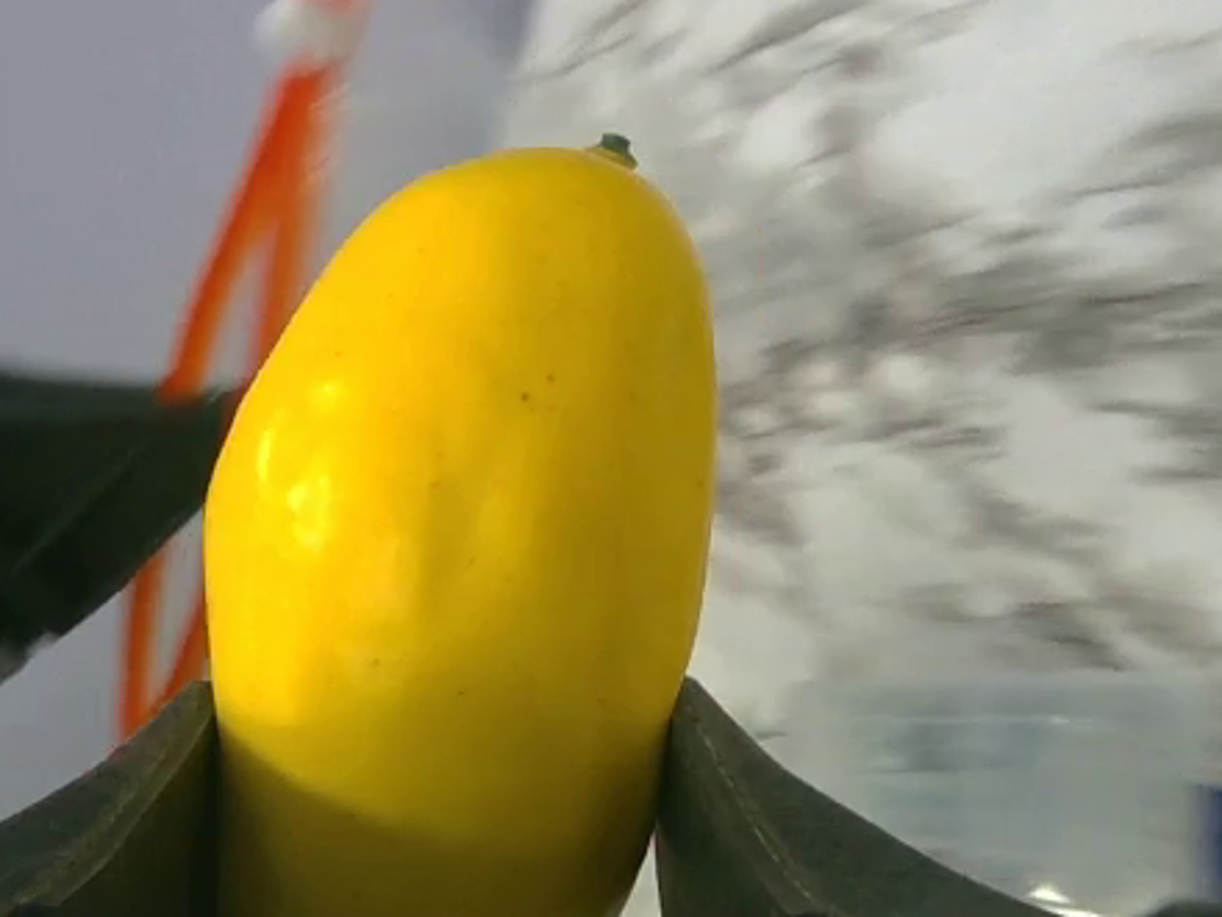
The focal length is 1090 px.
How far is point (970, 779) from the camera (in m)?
0.346
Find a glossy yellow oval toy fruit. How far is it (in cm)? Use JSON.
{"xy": [451, 604], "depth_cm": 10.3}
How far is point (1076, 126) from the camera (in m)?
0.354
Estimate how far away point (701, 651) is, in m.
0.474
